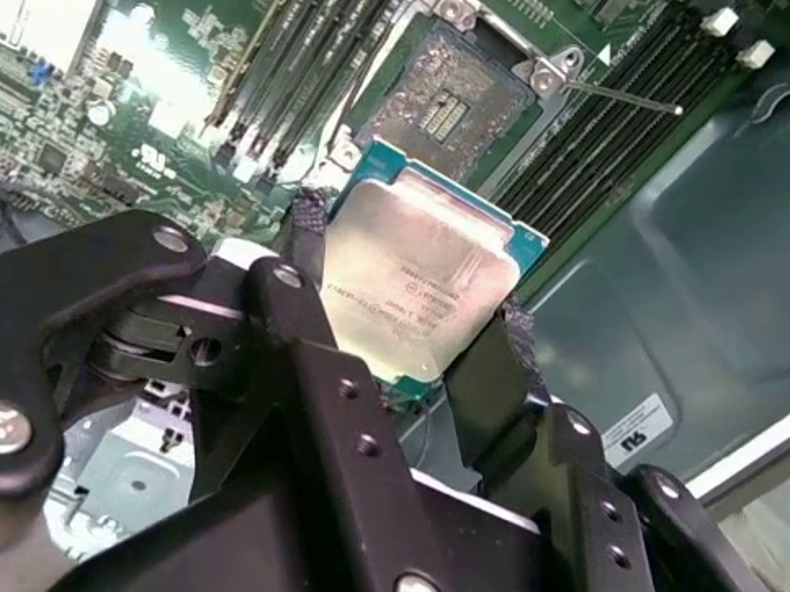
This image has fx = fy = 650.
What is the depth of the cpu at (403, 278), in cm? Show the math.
True size ≈ 4.3 cm
Opposite edges: (326, 230), (483, 327)
Size in pixels = √((483 − 326)² + (327 − 230)²) = 185 px
Distance from the camera = focal length × true size ÷ size in pixels = 650 × 4.3 ÷ 185 = 15.1 cm
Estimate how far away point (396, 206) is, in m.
0.134
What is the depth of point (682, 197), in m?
0.265
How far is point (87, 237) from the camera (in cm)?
9.4
